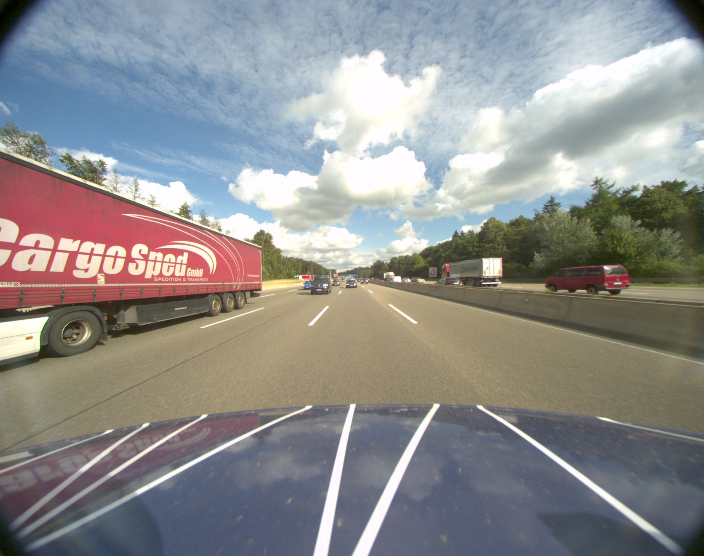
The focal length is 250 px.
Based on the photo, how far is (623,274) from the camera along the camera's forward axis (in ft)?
48.2

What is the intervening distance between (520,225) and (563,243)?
1817 inches

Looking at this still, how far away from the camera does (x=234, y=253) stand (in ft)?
43.0

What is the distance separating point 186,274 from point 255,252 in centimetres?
684

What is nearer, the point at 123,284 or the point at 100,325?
the point at 100,325

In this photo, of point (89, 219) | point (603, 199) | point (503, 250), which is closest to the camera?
point (89, 219)

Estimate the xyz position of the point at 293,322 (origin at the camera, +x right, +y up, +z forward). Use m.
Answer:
(-2.41, -1.67, 9.97)

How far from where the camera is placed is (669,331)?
199 inches

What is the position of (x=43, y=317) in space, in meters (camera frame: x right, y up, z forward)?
(-7.67, -0.90, 6.11)

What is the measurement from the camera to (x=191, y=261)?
956 centimetres

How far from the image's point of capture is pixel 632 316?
579 centimetres

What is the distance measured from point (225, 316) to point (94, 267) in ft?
20.9

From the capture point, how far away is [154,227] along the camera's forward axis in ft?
25.7

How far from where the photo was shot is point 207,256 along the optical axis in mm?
10671

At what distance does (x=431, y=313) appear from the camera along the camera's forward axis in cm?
1107

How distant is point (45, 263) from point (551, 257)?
55066mm

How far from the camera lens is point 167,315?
830cm

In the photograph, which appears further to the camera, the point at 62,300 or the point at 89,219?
the point at 89,219

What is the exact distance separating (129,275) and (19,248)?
2.31 meters

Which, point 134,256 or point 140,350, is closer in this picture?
point 140,350

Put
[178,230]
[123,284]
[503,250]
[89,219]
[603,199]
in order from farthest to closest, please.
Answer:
[503,250] > [603,199] > [178,230] > [123,284] > [89,219]

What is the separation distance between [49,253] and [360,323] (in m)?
8.04

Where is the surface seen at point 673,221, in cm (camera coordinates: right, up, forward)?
(4813, 891, 3715)
